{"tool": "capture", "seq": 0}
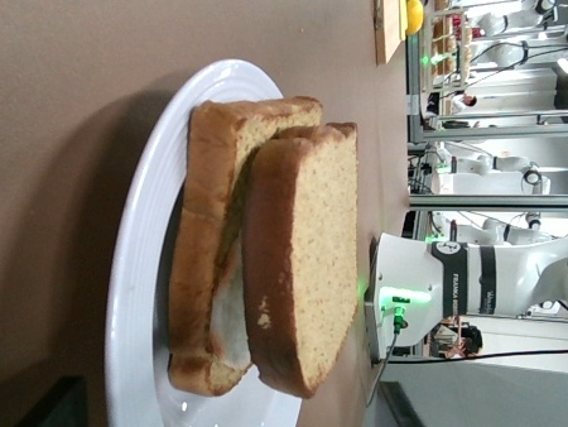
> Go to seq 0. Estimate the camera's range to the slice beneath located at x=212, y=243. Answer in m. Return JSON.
{"answer_m": 0.186}
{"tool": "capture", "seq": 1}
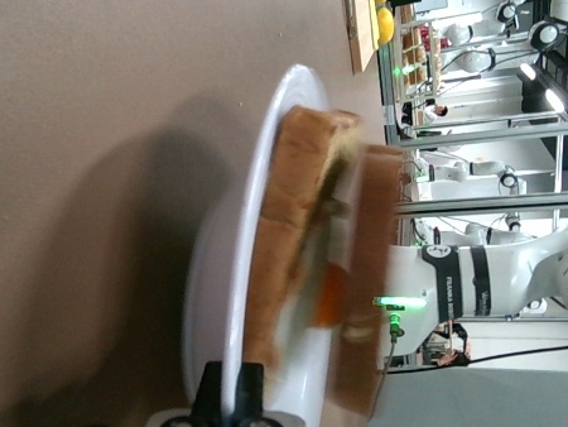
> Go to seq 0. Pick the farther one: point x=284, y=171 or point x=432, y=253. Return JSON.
{"answer": "point x=432, y=253"}
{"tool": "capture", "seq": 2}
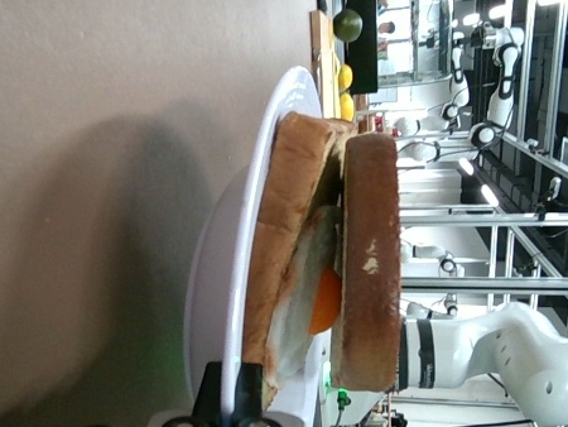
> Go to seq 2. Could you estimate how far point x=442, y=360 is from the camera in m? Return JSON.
{"answer_m": 0.765}
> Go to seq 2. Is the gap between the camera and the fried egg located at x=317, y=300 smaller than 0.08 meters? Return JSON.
{"answer": false}
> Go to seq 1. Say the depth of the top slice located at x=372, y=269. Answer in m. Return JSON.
{"answer_m": 0.180}
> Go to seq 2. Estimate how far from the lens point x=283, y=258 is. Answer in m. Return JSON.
{"answer_m": 0.159}
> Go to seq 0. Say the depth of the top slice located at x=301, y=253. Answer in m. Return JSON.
{"answer_m": 0.181}
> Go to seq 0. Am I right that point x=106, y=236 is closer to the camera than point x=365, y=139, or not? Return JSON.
{"answer": true}
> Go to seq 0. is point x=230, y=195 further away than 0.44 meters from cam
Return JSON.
{"answer": false}
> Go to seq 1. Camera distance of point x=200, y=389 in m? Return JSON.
{"answer_m": 0.139}
